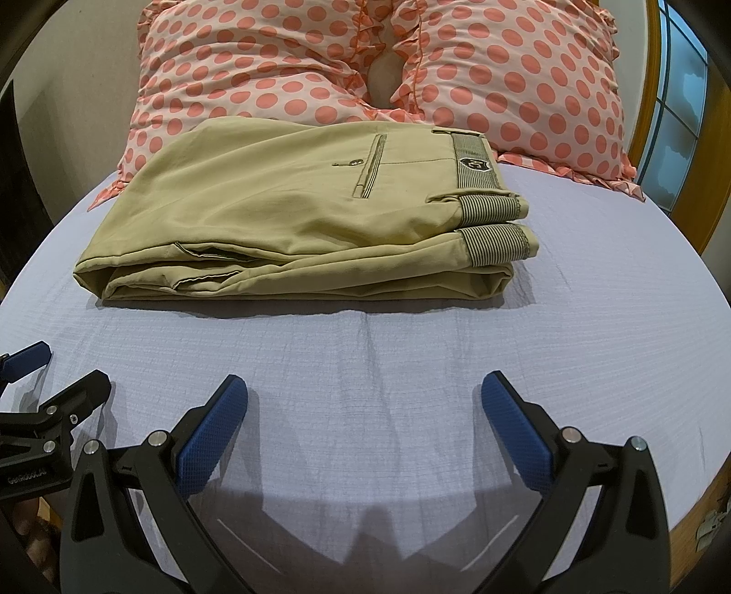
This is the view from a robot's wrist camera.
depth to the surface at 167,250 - 12.4cm.
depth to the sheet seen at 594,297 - 14.4cm.
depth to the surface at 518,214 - 13.4cm.
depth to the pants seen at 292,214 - 14.6cm.
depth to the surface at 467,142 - 21.3cm.
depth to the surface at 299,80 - 30.0cm.
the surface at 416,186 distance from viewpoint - 16.7cm.
